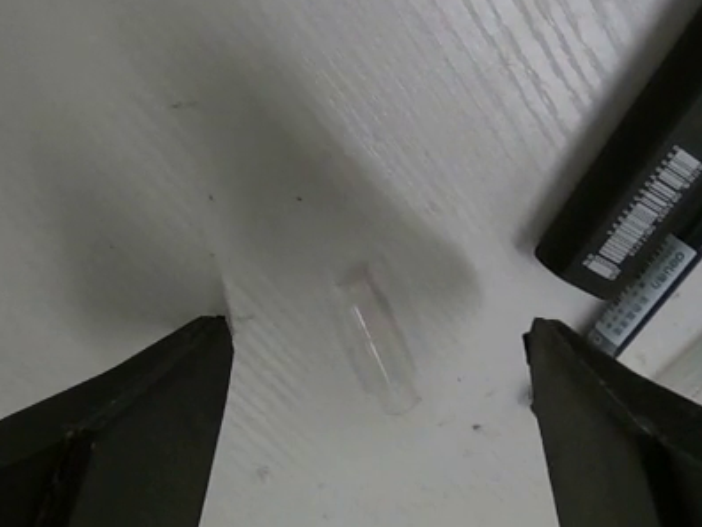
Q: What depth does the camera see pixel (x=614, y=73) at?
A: I'd say 14.3 centimeters.
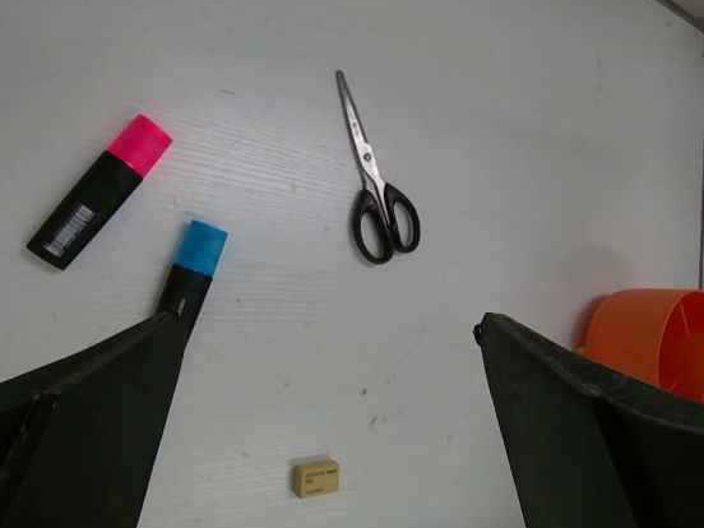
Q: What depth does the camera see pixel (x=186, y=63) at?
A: I'd say 33.5 centimeters.
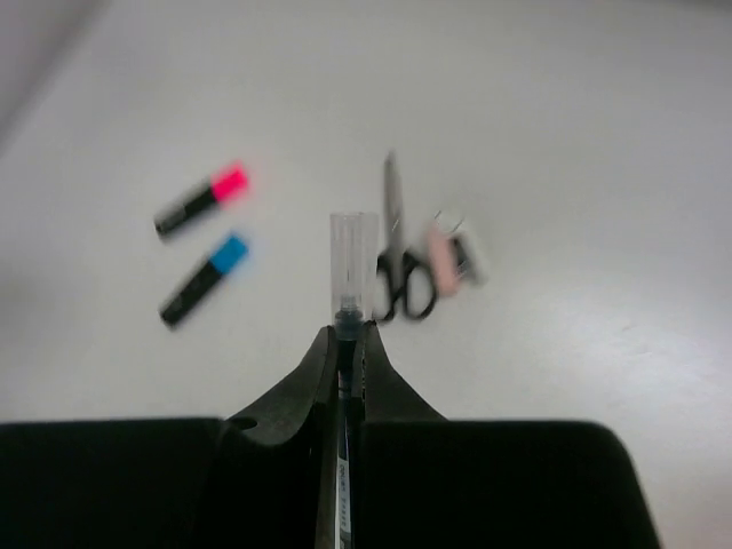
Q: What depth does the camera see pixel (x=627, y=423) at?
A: I'd say 30.8 centimeters.
